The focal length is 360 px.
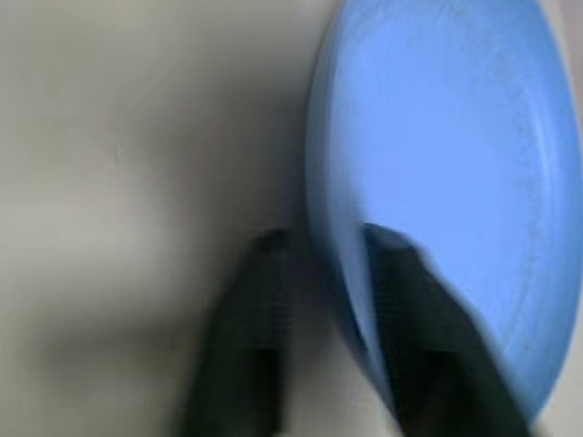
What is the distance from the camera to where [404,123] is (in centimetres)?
13.2

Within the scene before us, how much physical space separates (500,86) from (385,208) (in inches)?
4.18

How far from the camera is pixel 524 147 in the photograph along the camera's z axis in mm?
187

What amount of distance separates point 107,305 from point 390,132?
103 millimetres

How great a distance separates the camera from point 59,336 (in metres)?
0.074

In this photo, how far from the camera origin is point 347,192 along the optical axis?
106mm

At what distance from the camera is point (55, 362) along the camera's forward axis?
0.241 feet

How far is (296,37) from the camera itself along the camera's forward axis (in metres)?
0.117

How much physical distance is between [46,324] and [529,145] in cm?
22.1

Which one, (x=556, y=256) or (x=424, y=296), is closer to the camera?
(x=424, y=296)

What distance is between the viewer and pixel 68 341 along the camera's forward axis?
0.246ft

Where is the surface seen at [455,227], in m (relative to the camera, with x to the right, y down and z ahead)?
(0.072, 0.004, 0.153)

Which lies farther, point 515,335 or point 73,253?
point 515,335

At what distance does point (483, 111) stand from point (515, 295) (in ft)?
0.300

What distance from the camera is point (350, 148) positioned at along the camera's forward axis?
110mm

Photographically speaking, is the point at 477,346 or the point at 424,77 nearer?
the point at 477,346

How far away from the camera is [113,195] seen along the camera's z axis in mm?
82

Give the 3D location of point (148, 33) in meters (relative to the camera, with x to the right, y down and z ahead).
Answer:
(-0.034, -0.046, 0.088)

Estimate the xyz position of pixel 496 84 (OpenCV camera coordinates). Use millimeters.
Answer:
(100, -64, 170)

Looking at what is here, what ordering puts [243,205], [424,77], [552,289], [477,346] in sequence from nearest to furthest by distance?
[477,346] < [243,205] < [424,77] < [552,289]

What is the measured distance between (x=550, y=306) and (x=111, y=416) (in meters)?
0.205

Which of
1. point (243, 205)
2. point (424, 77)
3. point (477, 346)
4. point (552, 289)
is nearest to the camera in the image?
point (477, 346)
